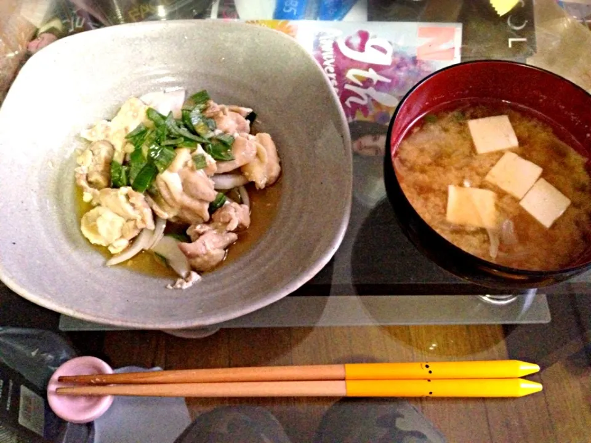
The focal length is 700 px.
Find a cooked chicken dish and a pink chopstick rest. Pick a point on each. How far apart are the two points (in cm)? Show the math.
Cooked chicken dish: pixel (173, 179), depth ≈ 36.0 cm
Pink chopstick rest: pixel (78, 402), depth ≈ 32.1 cm
Difference in the image plane ≈ 11.0 cm
Depth difference = 36.0 - 32.1 = 3.9 cm
Straight-line distance = sqrt(difference in the image plane^2 + depth difference^2) = sqrt(11.0^2 + 3.9^2) = 11.7 cm
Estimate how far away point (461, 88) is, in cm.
34.0
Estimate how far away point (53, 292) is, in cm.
32.6
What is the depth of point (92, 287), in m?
0.338
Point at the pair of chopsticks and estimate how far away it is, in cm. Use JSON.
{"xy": [319, 382], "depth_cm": 31.7}
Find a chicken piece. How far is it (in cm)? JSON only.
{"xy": [183, 191], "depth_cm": 36.2}
